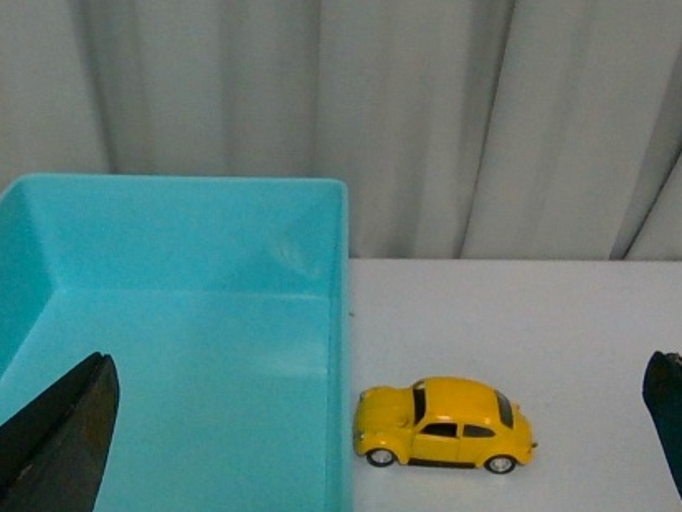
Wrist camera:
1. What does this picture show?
A yellow toy car sits on a white table beside an empty teal bin, with a pale grey curtain behind and dark gripper fingers at the left and right edges.
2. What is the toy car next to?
The toy car is on a white surface, just to the right of an open teal bin.
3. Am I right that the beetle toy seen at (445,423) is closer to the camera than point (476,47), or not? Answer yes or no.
yes
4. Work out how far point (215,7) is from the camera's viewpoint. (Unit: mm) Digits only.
438
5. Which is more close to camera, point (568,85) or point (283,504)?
point (283,504)
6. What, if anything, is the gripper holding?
The gripper is not holding anything.
